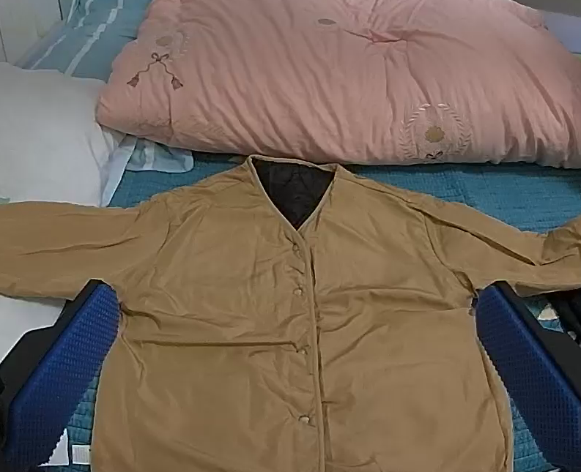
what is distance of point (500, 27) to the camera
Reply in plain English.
Seen from the camera, point (500, 27) lies at a depth of 73.4 cm.
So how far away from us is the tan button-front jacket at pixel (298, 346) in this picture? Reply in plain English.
The tan button-front jacket at pixel (298, 346) is at a depth of 52.8 cm.
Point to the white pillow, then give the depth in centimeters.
(20, 134), 64.2 cm
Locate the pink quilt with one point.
(357, 68)
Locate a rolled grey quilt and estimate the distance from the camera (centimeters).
I don't see the rolled grey quilt anywhere in the frame.
